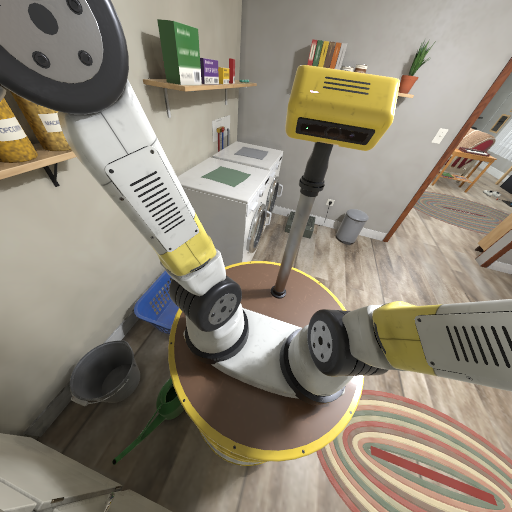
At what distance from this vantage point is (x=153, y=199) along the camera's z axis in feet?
0.782

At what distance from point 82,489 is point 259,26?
118.17 inches

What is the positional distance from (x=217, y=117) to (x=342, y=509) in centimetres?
271.4

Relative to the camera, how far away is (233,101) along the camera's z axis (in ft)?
6.578

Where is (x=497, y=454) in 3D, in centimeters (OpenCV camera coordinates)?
(140.2, 115.2, 115.2)

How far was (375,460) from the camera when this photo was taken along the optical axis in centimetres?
107.9

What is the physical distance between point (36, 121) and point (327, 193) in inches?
95.75

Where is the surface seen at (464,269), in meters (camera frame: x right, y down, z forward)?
(2.491, 0.161, 2.370)

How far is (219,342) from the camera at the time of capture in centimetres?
44.9

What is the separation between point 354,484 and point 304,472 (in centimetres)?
25.5

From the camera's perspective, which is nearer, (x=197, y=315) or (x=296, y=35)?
(x=197, y=315)

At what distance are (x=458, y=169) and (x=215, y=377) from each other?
670.8 cm

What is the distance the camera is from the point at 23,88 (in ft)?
0.453

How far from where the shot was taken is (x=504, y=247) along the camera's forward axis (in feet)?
7.338

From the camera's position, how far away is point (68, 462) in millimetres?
828

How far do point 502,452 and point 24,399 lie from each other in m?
2.553

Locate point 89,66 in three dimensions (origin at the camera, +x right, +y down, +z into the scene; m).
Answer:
(-0.128, -0.146, 0.153)

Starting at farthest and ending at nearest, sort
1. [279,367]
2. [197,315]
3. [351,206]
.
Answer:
[351,206]
[279,367]
[197,315]

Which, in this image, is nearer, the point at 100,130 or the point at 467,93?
the point at 100,130

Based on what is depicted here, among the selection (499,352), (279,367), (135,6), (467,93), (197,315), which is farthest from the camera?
(467,93)

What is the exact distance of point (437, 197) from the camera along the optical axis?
12.887 ft

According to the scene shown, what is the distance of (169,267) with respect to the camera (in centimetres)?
31.3
